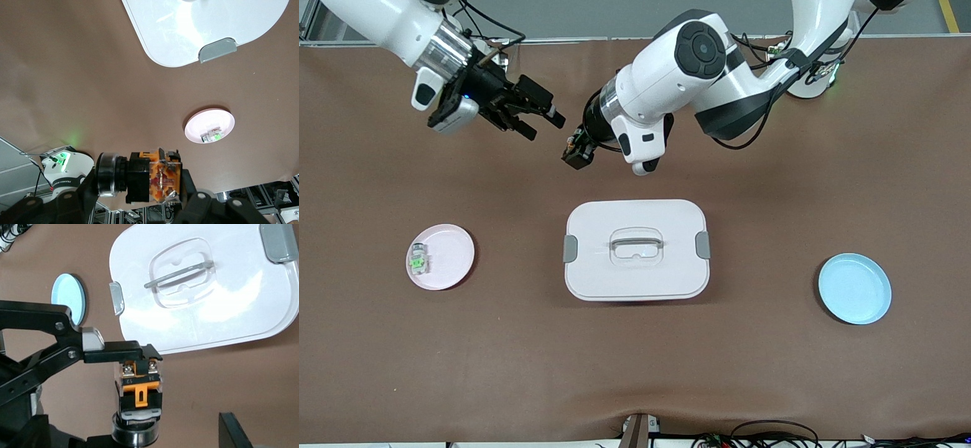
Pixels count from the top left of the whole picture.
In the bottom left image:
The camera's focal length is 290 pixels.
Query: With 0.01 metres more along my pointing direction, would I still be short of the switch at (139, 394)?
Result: yes
